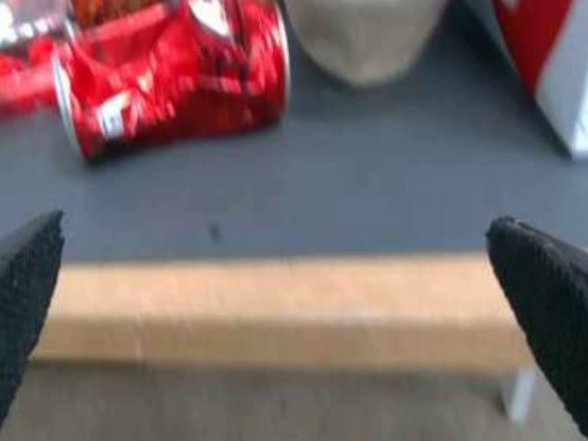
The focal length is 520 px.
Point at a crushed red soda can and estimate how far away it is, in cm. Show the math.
Position in the image: (194, 67)
Edges: (56, 91), (287, 49)
Span in the image = sqrt((287 - 56)^2 + (91 - 49)^2) = 235 px
True span: about 13.5 cm
Depth = focal length * true span / span in the image = 520 * 13.5 / 235 = 29.9 cm
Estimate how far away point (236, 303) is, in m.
0.23
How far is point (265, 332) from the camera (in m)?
0.22
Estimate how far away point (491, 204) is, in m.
0.25
